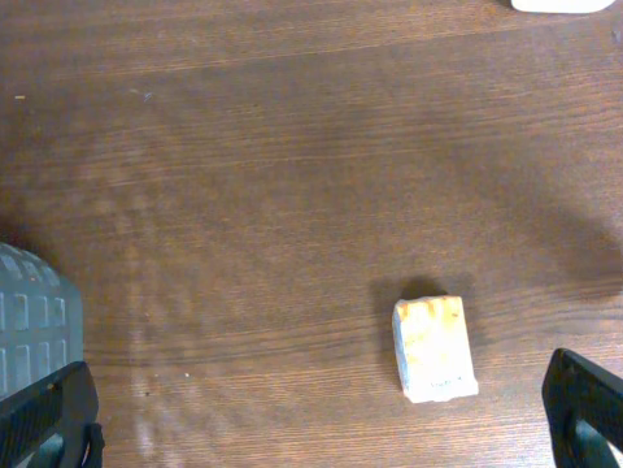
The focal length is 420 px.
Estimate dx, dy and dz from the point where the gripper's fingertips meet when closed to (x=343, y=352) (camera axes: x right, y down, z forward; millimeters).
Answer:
(28, 65, 254)

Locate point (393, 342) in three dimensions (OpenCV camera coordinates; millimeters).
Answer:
(68, 90, 349)

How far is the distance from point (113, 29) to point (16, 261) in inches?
10.14

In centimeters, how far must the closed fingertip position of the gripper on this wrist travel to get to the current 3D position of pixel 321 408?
27.1

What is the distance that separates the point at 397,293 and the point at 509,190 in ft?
0.43

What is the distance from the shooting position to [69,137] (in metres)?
0.40

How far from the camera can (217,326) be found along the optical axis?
0.36 metres

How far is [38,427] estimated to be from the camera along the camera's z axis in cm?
7.5

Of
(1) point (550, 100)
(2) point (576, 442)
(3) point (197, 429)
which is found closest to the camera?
(2) point (576, 442)

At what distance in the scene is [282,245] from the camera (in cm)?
36.9

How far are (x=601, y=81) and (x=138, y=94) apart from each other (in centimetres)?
42.9

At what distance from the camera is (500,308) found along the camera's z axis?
34.8 cm

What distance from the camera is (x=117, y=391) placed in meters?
0.35

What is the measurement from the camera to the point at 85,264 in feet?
1.23

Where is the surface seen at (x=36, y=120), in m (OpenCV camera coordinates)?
(-0.266, -0.110, 0.404)

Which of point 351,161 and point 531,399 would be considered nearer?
point 531,399

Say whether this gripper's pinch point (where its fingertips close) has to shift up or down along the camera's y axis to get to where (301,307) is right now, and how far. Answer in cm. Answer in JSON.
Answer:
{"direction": "down", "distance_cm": 2.8}

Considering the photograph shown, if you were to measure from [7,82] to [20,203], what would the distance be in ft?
0.42

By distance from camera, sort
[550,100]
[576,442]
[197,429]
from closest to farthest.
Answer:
[576,442]
[197,429]
[550,100]

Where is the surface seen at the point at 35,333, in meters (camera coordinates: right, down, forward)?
(-0.190, 0.068, 0.287)

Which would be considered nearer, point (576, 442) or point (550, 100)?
point (576, 442)

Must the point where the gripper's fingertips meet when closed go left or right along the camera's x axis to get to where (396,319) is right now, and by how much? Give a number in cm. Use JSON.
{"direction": "right", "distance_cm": 6.8}

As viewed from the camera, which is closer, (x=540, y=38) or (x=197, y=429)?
(x=197, y=429)

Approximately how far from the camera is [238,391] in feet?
1.15

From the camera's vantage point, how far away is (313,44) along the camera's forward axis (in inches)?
15.78

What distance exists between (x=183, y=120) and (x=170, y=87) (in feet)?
0.12

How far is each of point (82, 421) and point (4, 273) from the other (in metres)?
0.23
